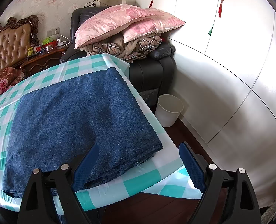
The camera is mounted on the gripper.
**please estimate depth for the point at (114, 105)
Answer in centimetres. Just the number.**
19.4

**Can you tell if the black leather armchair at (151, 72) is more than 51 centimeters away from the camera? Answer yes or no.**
yes

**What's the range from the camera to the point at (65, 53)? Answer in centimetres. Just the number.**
63.9

